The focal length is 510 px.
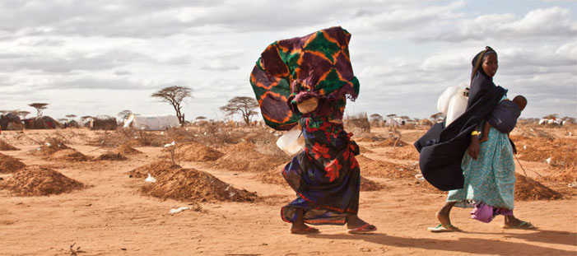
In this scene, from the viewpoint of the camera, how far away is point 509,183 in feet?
14.6

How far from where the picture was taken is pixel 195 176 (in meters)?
7.56

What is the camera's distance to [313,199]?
4441mm

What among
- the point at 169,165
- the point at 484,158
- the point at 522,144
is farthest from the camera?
the point at 522,144

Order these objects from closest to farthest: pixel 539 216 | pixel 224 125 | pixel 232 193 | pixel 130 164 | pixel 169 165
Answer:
pixel 539 216 → pixel 232 193 → pixel 169 165 → pixel 130 164 → pixel 224 125

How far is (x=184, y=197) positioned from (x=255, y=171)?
3.82 m

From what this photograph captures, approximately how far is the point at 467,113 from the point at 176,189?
438 centimetres

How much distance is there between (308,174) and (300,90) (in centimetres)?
76

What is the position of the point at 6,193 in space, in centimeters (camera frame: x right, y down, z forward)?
(-416, 97, 751)

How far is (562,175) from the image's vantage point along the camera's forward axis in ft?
30.5

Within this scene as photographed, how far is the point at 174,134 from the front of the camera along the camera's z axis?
65.5 ft

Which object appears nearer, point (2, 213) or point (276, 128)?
point (276, 128)

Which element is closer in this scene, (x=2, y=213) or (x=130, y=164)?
(x=2, y=213)

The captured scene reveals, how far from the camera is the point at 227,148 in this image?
16047 millimetres

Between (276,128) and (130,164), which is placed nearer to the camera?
(276,128)

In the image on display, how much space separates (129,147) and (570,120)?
5021cm

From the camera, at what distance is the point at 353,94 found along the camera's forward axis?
446 cm

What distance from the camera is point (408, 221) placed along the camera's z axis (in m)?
5.48

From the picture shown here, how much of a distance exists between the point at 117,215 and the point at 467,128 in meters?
4.04

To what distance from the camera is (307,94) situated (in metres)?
4.42

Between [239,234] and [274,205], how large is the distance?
6.55 ft

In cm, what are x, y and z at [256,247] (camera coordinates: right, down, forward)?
(-27, 100, 424)

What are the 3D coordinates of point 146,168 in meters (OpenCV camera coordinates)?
(-2.79, 0.79, 10.00)
